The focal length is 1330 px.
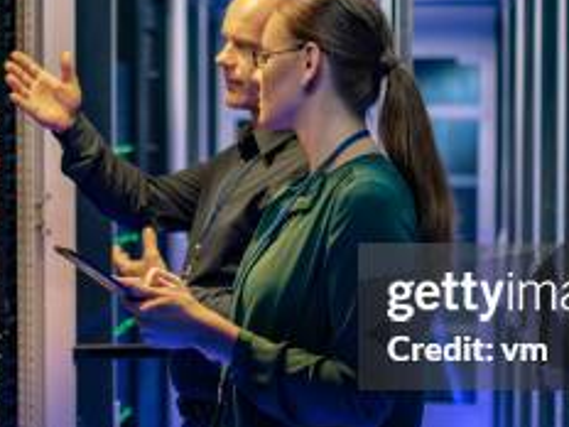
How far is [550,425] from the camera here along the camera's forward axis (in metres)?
4.20

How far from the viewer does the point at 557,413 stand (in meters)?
3.99

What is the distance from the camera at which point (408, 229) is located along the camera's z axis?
176 cm

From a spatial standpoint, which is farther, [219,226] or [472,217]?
[472,217]

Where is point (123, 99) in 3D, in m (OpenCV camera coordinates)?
(-0.54, -0.38, 4.40)

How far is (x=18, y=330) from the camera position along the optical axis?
3.01m

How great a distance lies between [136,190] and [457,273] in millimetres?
831

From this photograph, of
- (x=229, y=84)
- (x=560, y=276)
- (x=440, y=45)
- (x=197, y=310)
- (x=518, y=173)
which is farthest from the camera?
(x=440, y=45)

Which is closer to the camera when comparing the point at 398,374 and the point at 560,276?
the point at 398,374

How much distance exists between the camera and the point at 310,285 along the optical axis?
5.74 feet

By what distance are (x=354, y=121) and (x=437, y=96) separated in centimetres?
607

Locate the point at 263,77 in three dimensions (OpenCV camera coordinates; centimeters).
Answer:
(-3, -19, 188)

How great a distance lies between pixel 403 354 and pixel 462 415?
556cm

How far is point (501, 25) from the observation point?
707 centimetres

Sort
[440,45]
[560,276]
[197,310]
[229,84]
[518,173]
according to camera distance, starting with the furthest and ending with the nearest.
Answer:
[440,45], [518,173], [560,276], [229,84], [197,310]

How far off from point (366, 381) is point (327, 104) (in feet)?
1.33

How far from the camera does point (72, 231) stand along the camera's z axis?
307 cm

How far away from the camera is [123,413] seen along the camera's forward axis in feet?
14.6

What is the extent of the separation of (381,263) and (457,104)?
6221 millimetres

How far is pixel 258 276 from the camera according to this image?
70.7 inches

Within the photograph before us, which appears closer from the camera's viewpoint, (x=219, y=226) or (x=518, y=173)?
(x=219, y=226)

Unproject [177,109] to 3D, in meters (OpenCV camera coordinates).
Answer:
(-0.43, -0.42, 5.38)

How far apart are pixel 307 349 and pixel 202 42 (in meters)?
4.61
